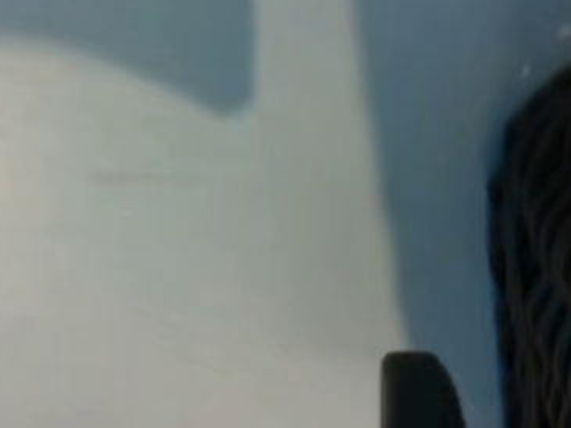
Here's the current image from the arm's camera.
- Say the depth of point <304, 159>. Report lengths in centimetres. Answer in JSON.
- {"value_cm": 17}
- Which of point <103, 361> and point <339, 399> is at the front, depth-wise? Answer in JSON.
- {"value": "point <103, 361>"}
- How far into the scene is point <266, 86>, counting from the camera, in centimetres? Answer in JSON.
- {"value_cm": 15}
